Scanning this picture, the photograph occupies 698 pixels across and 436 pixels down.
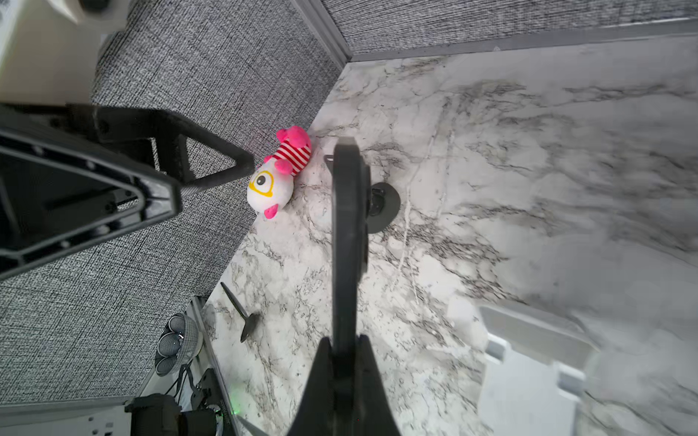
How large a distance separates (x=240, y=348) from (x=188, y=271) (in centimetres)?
27.4

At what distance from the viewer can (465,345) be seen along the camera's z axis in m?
0.281

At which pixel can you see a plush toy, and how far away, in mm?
[279,173], 513 mm

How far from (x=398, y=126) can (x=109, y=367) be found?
836 millimetres

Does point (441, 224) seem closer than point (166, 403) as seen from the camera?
Yes

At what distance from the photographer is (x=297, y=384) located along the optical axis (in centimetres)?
38.4

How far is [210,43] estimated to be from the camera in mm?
499

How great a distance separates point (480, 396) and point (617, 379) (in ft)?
0.344

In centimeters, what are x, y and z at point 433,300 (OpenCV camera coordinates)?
(10.4, 9.4, 31.6)

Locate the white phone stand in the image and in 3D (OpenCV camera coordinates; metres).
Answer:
(535, 374), at (0.168, 0.132, 0.236)

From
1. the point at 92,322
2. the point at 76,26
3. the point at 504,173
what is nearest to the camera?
the point at 76,26

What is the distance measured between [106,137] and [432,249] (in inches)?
13.15

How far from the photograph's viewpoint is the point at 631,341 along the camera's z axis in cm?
21.8

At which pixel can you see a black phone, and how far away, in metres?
[347,247], 0.069 metres

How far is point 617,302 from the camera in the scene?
0.229 meters

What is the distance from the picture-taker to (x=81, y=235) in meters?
0.104

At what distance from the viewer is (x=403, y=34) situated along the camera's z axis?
0.527m

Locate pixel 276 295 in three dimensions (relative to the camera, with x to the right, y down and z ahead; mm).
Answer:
(-141, 139, 480)

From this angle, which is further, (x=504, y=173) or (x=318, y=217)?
(x=318, y=217)

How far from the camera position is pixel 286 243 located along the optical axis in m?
0.519
